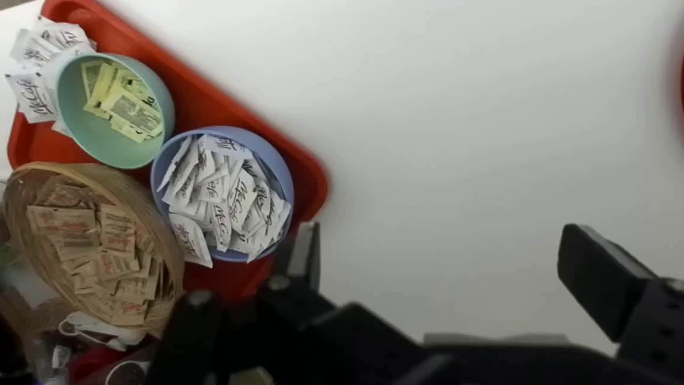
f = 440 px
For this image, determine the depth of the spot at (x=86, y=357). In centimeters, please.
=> 69.2
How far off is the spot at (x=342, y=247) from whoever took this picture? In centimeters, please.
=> 53.0
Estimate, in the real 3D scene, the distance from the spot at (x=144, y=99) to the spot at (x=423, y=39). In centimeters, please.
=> 30.1
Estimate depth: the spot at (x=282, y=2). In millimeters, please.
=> 417
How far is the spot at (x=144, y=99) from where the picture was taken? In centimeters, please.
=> 47.9
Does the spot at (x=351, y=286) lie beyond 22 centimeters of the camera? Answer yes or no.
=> Yes
